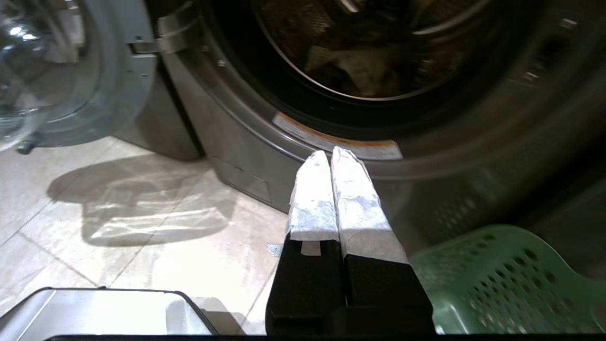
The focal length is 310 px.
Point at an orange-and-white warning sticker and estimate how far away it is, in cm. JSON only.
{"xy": [369, 149], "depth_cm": 53.1}
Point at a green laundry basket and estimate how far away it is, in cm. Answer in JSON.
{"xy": [503, 287], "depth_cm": 57.0}
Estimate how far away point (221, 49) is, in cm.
50.7
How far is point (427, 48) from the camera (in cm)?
78.0
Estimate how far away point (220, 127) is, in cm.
63.3
